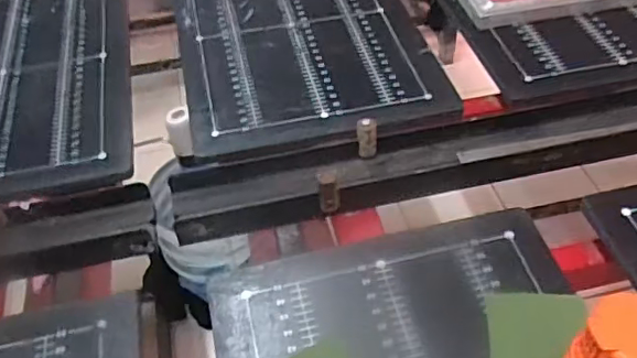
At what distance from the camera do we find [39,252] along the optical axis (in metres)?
0.72

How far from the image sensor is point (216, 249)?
1.55 metres

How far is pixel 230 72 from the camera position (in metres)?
0.95

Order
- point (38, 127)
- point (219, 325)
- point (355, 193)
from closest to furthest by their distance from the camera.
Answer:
point (219, 325), point (355, 193), point (38, 127)

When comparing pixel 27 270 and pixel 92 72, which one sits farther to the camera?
pixel 92 72

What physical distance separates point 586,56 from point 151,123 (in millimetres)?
1239

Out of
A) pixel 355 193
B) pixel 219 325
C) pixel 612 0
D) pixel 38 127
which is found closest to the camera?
pixel 219 325

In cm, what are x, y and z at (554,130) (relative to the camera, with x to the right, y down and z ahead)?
(31.9, -6.5, 83.1)

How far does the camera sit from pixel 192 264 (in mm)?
1497

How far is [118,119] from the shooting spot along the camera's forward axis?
0.92 meters

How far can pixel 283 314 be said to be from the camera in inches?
26.81

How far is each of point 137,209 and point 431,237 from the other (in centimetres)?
36.9

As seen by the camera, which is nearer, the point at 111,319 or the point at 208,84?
the point at 111,319

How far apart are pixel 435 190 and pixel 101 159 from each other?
1.488 ft

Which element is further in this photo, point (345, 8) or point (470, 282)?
point (345, 8)

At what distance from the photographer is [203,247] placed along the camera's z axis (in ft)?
5.04

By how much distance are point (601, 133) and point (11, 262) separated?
74.7 cm

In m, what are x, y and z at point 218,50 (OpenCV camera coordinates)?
(-0.158, -0.204, 0.995)

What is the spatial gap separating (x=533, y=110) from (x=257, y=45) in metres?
0.44

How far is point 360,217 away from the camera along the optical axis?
2.586 ft

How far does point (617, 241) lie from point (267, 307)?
0.41m

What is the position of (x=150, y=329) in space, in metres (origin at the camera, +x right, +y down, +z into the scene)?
(-0.391, 0.353, 1.440)

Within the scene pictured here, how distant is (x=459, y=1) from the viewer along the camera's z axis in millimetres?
1029
